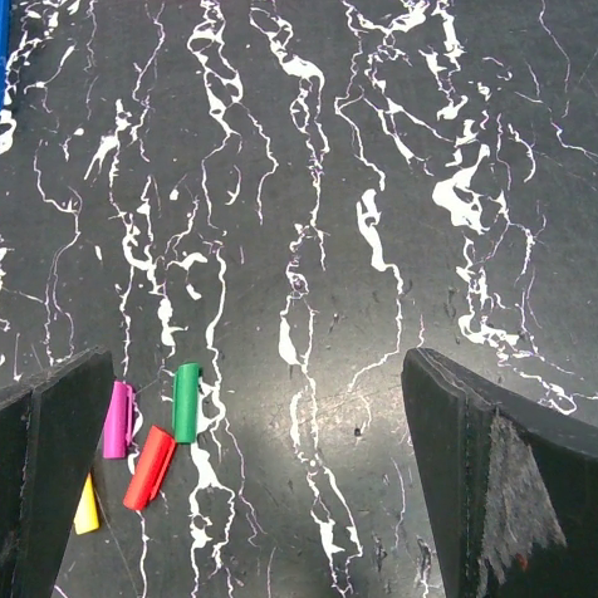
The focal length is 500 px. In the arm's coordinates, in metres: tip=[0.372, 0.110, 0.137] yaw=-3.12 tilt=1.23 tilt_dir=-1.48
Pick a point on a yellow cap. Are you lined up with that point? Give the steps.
Yellow cap: at (86, 521)
Going straight down, the gripper lands at: (302, 408)
Error right in the picture: about -0.112 m
Error up in the picture: about -0.057 m
Picture right, in the arm's axes = (cos(yaw), sin(yaw)) = (cos(-3.12), sin(-3.12)) = (-1.000, -0.022)
Picture up, in the arm's axes = (-sin(yaw), cos(yaw)) = (0.022, -1.000)
Move = error right * picture right + error up * picture up = -0.112 * (-1.000, -0.022) + (-0.057) * (0.022, -1.000) = (0.111, 0.059) m
Goal = tip + move = (0.372, 0.110) + (0.111, 0.059) = (0.483, 0.169) m
Distance to move = sqrt(0.111^2 + 0.059^2) = 0.126 m
Lined up (within 0.02 m)? 0.126 >= 0.02, so no
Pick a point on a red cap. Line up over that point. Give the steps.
Red cap: at (158, 450)
Going straight down, the gripper lands at: (302, 408)
Error right in the picture: about -0.074 m
Error up in the picture: about -0.021 m
Picture right, in the arm's axes = (cos(yaw), sin(yaw)) = (cos(-3.12), sin(-3.12)) = (-1.000, -0.022)
Picture up, in the arm's axes = (-sin(yaw), cos(yaw)) = (0.022, -1.000)
Move = error right * picture right + error up * picture up = -0.074 * (-1.000, -0.022) + (-0.021) * (0.022, -1.000) = (0.074, 0.023) m
Goal = tip + move = (0.372, 0.110) + (0.074, 0.023) = (0.446, 0.133) m
Distance to move = sqrt(0.074^2 + 0.023^2) = 0.077 m
Already lined up (within 0.02 m)? 0.077 >= 0.02, so no
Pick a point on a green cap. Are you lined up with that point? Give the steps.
Green cap: at (186, 378)
Going straight down, the gripper lands at: (302, 408)
Error right in the picture: about -0.061 m
Error up in the picture: about 0.015 m
Picture right, in the arm's axes = (cos(yaw), sin(yaw)) = (cos(-3.12), sin(-3.12)) = (-1.000, -0.022)
Picture up, in the arm's axes = (-sin(yaw), cos(yaw)) = (0.022, -1.000)
Move = error right * picture right + error up * picture up = -0.061 * (-1.000, -0.022) + 0.015 * (0.022, -1.000) = (0.061, -0.014) m
Goal = tip + move = (0.372, 0.110) + (0.061, -0.014) = (0.433, 0.096) m
Distance to move = sqrt(0.061^2 + (-0.014)^2) = 0.063 m
Lined up (within 0.02 m)? 0.063 >= 0.02, so no
